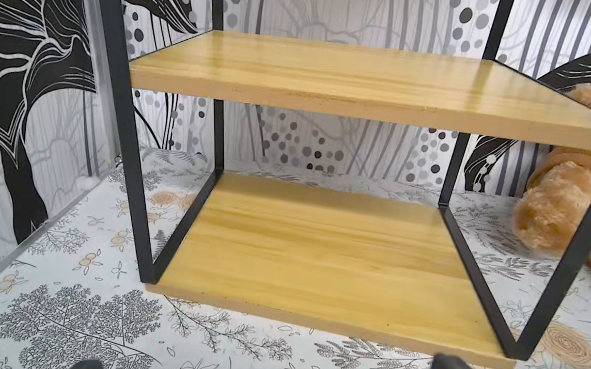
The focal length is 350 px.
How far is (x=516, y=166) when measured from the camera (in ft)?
1.72

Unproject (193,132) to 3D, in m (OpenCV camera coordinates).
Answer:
(-0.157, -0.074, 0.511)

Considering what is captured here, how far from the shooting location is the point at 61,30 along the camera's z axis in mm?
393

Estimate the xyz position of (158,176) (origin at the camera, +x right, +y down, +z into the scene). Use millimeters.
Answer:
(-188, -10, 455)

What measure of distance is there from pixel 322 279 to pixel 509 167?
35.9cm

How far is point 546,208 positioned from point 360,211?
17.5cm

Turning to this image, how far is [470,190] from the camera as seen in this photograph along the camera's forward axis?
1.778 feet

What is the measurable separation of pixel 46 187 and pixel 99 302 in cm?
21.6

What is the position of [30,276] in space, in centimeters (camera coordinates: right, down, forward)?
(-23.3, 7.6, 28.2)

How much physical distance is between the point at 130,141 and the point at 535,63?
1.600ft

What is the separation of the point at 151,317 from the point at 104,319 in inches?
1.38

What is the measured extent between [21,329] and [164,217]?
0.16m

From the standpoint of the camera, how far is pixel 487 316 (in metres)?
0.31

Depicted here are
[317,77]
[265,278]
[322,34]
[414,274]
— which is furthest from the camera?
[322,34]

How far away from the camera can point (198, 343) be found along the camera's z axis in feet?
0.84

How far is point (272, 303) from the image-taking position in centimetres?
28.8

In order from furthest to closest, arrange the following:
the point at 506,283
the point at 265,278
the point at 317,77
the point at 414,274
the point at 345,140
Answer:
the point at 345,140, the point at 506,283, the point at 414,274, the point at 265,278, the point at 317,77

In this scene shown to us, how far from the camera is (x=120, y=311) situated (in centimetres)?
26.6

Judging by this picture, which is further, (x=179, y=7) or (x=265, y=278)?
(x=179, y=7)

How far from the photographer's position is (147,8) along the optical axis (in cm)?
46.4

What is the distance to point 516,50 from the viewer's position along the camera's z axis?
46.0cm

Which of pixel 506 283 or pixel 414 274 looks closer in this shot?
pixel 414 274

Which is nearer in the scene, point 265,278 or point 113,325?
point 113,325
